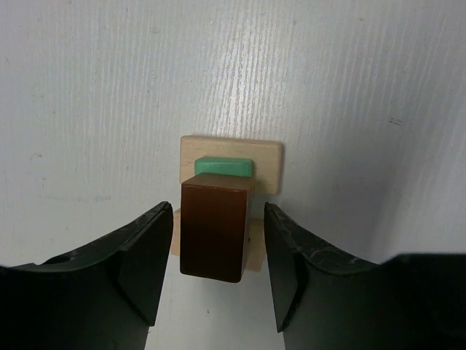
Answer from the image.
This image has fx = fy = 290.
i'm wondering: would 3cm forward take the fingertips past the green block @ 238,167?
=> Yep
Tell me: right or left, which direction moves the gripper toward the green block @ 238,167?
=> right
